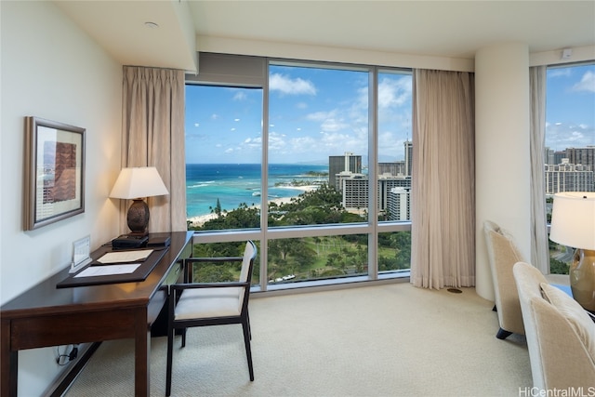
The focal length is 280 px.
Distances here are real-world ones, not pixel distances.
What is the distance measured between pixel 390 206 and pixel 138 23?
3118 mm

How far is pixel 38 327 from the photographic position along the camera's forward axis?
51.0 inches

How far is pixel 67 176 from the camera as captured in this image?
184 centimetres

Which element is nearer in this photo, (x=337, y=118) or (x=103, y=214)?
(x=103, y=214)

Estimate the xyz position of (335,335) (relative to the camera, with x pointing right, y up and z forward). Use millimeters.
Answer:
(323, -1172, 2424)

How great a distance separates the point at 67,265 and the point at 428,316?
3.00 meters

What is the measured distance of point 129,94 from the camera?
271cm

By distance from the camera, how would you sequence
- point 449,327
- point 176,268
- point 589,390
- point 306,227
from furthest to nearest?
point 306,227 > point 449,327 > point 176,268 > point 589,390

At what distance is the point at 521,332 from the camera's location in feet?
7.41

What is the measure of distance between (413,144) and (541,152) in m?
1.44

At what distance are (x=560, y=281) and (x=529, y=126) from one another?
6.13 ft

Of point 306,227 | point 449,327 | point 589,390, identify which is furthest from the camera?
point 306,227

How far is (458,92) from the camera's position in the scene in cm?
343

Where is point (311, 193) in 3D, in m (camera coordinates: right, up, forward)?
(0.18, 0.06, 3.46)

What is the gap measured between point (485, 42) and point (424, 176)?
1505 millimetres

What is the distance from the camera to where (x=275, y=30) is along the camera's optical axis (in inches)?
107

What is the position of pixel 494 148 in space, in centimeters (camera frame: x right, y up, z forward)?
(210, 54, 302)

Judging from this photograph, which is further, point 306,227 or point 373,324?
point 306,227

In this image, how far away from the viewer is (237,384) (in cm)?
187

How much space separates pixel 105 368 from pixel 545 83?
5.13m

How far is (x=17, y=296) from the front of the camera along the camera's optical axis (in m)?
1.42

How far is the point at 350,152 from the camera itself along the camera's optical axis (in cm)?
350

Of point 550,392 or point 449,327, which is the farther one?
point 449,327
